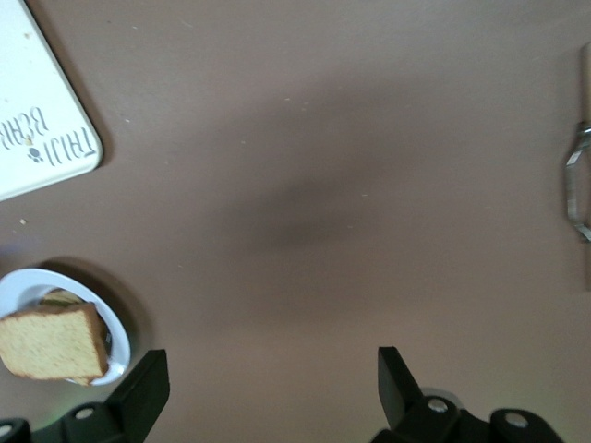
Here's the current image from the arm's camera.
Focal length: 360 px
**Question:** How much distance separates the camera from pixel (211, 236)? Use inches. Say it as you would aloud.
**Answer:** Seventeen inches.

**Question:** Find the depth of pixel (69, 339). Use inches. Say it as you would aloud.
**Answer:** Twenty inches.

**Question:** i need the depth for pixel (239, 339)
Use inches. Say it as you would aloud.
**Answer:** Twenty inches.

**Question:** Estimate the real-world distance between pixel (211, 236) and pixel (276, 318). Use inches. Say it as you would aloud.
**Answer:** Five inches.

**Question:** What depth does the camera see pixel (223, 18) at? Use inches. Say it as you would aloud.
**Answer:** Thirteen inches.

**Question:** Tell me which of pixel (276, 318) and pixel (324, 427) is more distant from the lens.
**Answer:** Pixel (324, 427).

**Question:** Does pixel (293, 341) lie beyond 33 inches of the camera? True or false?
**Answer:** False.

